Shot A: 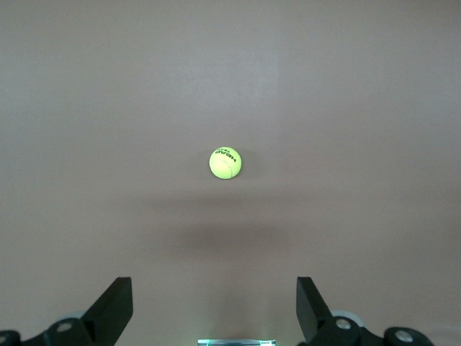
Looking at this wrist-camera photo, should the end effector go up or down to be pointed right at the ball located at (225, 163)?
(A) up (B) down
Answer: (A) up
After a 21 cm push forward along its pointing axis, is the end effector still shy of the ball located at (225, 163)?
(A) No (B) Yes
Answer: (B) Yes
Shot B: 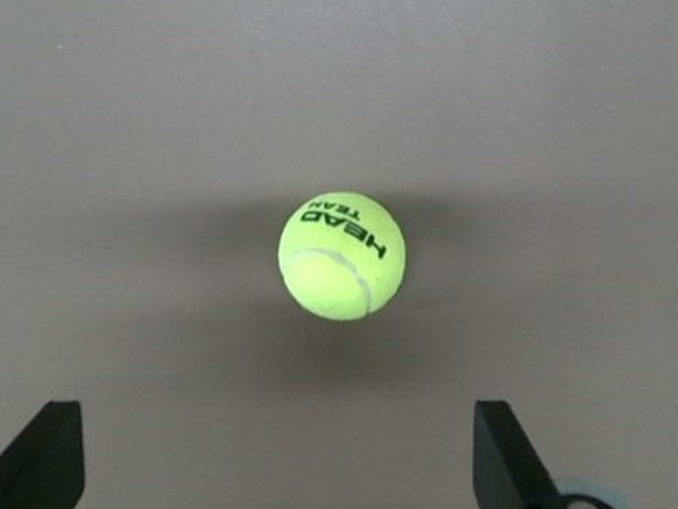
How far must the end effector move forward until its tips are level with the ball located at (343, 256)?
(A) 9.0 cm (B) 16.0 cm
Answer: (B) 16.0 cm
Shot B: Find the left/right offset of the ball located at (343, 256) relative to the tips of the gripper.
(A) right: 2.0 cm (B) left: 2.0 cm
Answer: (A) right: 2.0 cm
